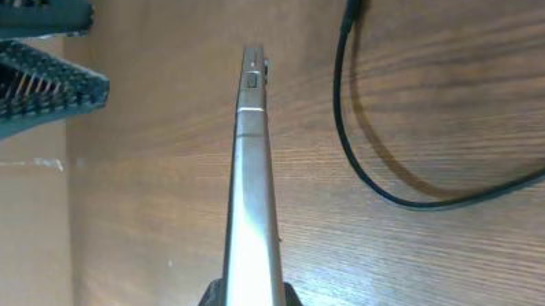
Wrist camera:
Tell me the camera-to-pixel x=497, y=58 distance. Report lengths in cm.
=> 20.1
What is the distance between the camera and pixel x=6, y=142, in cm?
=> 81.6
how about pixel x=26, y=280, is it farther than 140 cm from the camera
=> nope
